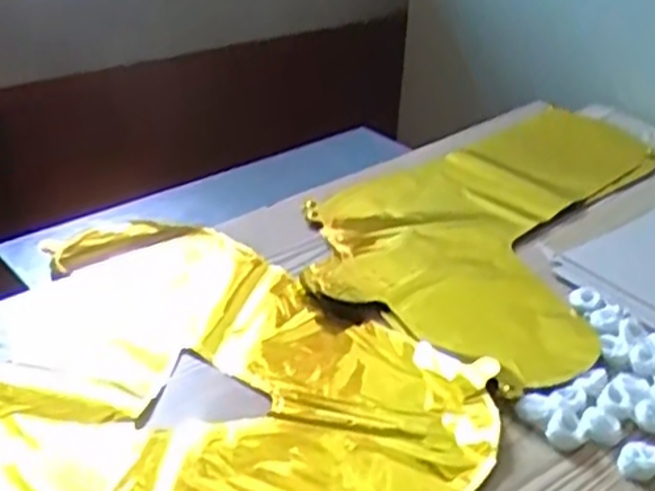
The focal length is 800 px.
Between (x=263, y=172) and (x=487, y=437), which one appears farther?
(x=263, y=172)

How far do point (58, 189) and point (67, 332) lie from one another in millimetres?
562

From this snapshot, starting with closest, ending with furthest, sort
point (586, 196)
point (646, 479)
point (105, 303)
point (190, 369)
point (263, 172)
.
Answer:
point (646, 479), point (190, 369), point (105, 303), point (586, 196), point (263, 172)

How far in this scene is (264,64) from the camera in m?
1.18

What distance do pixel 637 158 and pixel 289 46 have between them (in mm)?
602

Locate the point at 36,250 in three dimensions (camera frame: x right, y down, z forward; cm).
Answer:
(-23.2, 0.4, 63.1)

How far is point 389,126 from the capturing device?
118.4 centimetres

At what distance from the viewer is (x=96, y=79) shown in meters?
0.99

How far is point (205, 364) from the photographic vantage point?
0.47 metres

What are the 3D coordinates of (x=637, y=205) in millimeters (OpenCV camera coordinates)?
(272, -35, 707)

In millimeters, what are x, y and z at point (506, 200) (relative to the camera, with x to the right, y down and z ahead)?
(154, -39, 694)

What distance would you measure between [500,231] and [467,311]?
12.0cm

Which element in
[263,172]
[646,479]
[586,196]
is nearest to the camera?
[646,479]

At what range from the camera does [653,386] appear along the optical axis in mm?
487

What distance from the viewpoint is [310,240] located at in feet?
2.05

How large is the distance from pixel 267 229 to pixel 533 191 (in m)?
0.24

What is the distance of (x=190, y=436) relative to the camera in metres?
0.43

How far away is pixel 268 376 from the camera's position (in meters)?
0.48

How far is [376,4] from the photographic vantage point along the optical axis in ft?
4.74

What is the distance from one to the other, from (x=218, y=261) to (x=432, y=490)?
0.29 metres

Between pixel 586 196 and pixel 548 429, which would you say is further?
pixel 586 196

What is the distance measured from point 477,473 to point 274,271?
0.22 meters

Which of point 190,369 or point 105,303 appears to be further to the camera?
point 105,303
